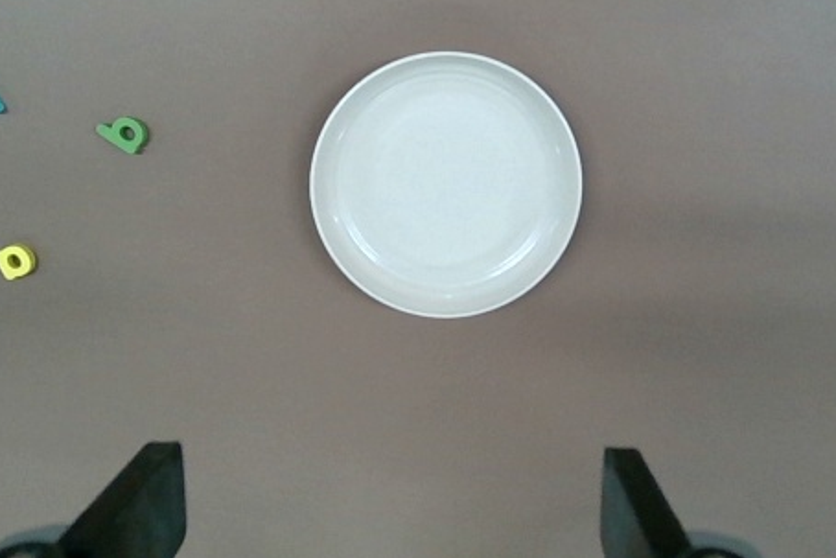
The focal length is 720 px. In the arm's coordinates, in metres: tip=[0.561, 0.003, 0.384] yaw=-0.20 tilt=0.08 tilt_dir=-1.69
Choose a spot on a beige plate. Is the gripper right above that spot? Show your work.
Beige plate: at (446, 186)
Where the gripper would land: (423, 184)
Error right in the image ≈ 0.017 m
Error up in the image ≈ -0.002 m
Image right, in the arm's axes = (cos(yaw), sin(yaw)) = (cos(-0.20), sin(-0.20)) = (0.980, -0.199)
Image up, in the arm's axes = (-sin(yaw), cos(yaw)) = (0.199, 0.980)
Move = error right × image right + error up × image up = 0.017 × (0.980, -0.199) + (-0.002) × (0.199, 0.980) = (0.016, -0.005) m
New position = tip + move = (0.561, 0.003) + (0.016, -0.005) = (0.577, -0.002) m
Length of the move = √(0.016² + (-0.005)²) = 0.017 m
Lined up (within 0.02 m)? 0.017 < 0.02, so yes
